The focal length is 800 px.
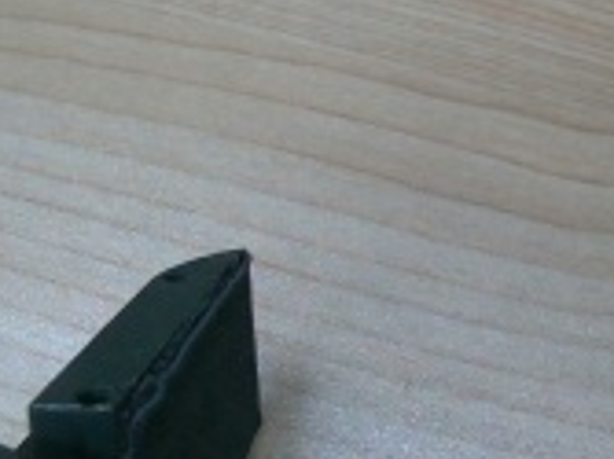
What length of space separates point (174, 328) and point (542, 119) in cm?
7.6

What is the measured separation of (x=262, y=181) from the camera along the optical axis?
127 millimetres

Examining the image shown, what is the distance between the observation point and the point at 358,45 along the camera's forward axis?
0.456 feet

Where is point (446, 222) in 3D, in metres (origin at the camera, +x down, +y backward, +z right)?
(-0.001, -0.118, 0.021)

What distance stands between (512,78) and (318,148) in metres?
0.035

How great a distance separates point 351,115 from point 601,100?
0.041 m

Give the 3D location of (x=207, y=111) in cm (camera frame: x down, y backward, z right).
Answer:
(-1.9, -13.6, -1.5)

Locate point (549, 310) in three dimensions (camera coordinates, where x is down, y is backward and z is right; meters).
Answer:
(0.011, -0.108, 0.034)

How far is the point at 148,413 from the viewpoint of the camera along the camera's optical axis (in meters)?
0.066

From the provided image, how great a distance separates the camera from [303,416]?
10.6 cm

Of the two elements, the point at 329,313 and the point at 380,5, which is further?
the point at 380,5

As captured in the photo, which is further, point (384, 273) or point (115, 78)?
point (115, 78)

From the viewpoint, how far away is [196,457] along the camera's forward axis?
0.075 meters

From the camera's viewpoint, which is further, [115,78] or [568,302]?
[115,78]

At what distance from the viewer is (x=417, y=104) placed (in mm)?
130

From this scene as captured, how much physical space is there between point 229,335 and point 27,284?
0.169 ft

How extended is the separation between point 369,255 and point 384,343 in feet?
0.047

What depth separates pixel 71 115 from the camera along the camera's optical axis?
14.0 cm

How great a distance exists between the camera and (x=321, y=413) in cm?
10.6

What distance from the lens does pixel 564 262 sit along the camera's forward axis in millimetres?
112

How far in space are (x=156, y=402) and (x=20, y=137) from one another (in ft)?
0.276
